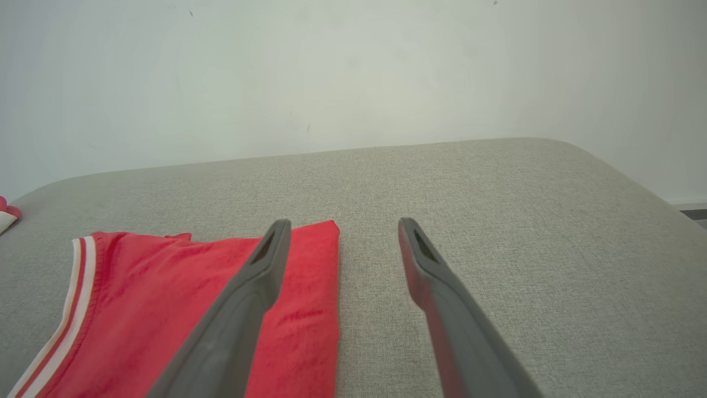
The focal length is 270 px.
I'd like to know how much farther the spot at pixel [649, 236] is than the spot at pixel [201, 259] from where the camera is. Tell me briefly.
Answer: About 3.2cm.
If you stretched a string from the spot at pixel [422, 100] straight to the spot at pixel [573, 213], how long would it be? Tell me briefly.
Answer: About 38.9cm, straight-line.
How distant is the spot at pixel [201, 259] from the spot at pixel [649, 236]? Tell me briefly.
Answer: Around 39.4cm, point to point.
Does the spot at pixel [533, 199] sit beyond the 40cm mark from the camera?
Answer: No.
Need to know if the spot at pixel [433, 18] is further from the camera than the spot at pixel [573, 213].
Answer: Yes.
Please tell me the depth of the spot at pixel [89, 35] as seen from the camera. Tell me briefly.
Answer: Approximately 51.9cm.
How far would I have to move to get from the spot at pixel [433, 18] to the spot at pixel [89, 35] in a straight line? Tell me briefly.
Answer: Looks like 69.3cm.
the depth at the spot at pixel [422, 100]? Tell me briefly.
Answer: I'd say 56.1cm.
